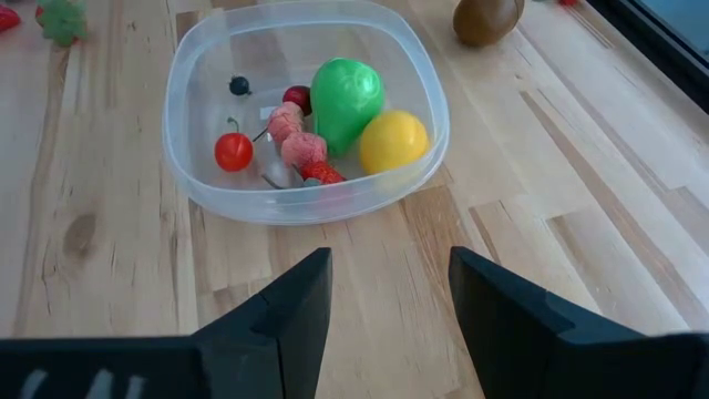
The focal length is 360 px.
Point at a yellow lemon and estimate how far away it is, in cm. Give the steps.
Pixel: (392, 140)
Edges: (359, 149), (426, 129)
Span in the image = √((426 - 359)² + (149 - 129)²) = 70 px
Real span ≈ 4.3 cm
Depth = focal length × real span / span in the image = 360 × 4.3 / 70 = 22.1 cm
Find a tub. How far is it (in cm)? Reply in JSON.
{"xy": [260, 105], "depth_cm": 27.5}
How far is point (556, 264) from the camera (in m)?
0.223
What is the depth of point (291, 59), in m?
0.298
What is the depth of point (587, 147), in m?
0.273
